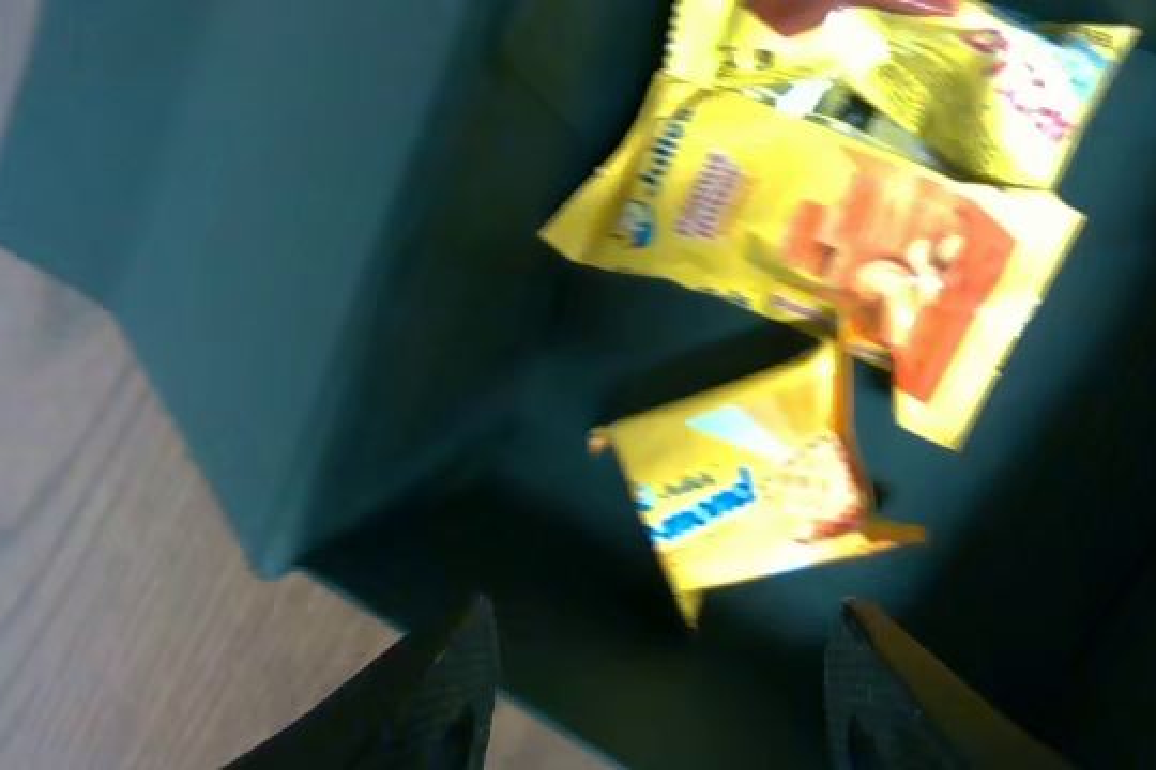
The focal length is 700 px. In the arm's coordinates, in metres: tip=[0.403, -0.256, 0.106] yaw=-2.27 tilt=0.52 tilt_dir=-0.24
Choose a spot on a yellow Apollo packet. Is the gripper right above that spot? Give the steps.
Yellow Apollo packet: at (739, 458)
Where the gripper would land: (734, 519)
Gap right in the picture ≈ 0.001 m
Gap up in the picture ≈ 0.015 m
Picture right, in the arm's axes = (cos(yaw), sin(yaw)) = (cos(-2.27), sin(-2.27)) = (-0.644, -0.765)
Picture up, in the arm's axes = (-sin(yaw), cos(yaw)) = (0.765, -0.644)
Move = gap right × picture right + gap up × picture up = 0.001 × (-0.644, -0.765) + 0.015 × (0.765, -0.644) = (0.011, -0.010) m
Target = tip + move = (0.403, -0.256) + (0.011, -0.010) = (0.414, -0.266) m
Distance to move = √(0.011² + (-0.010)²) = 0.015 m
Lined up (within 0.02 m)? 0.015 < 0.02, so yes
